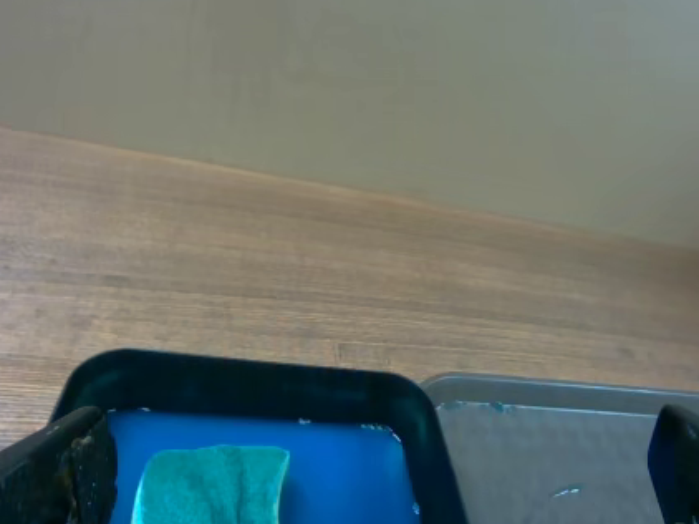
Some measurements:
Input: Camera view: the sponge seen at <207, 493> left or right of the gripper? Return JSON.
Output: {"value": "left"}
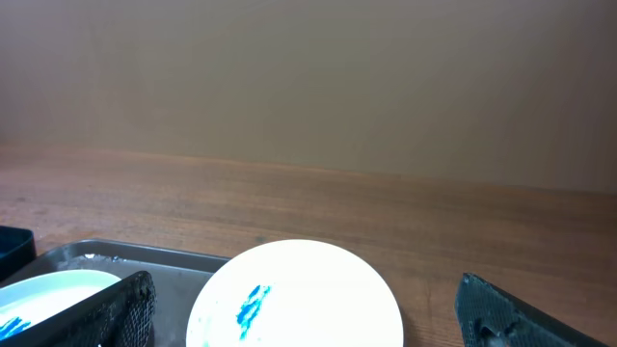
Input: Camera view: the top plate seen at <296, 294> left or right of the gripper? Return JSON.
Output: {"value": "left"}
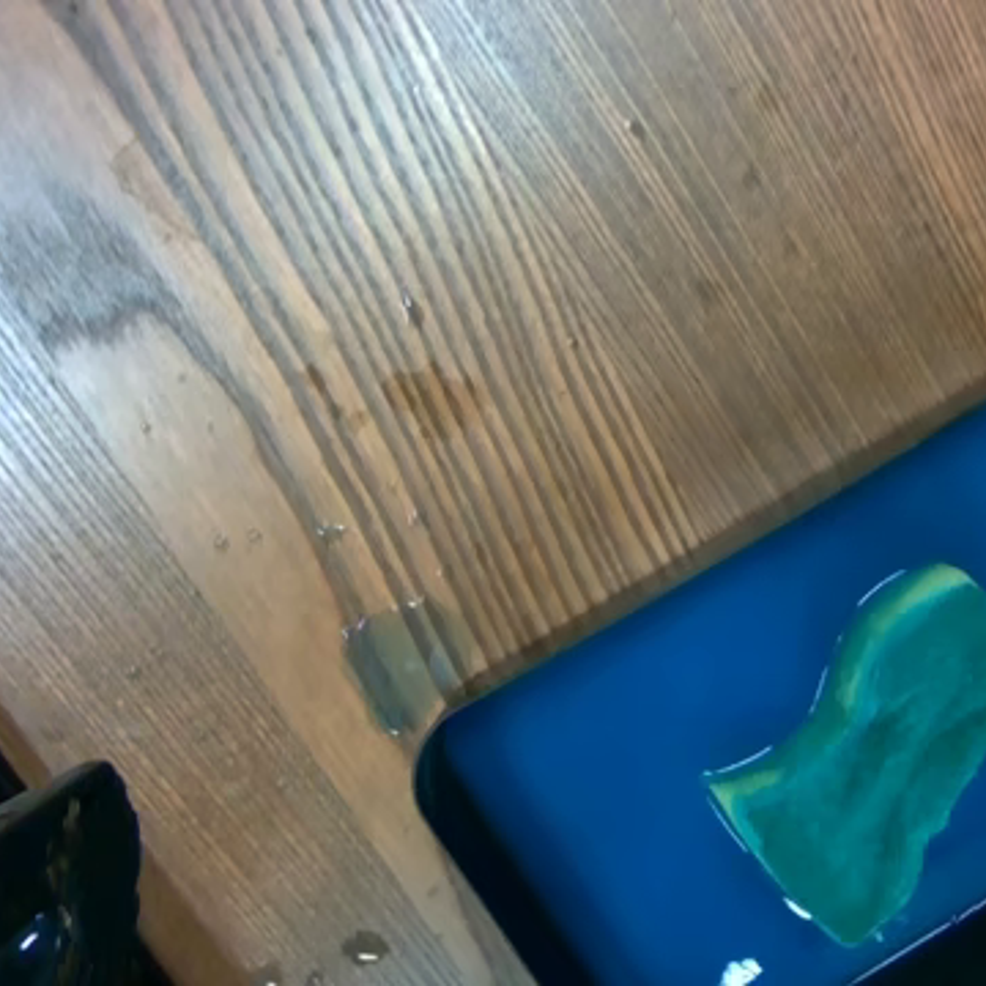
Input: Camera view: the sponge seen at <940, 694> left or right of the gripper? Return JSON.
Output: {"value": "right"}
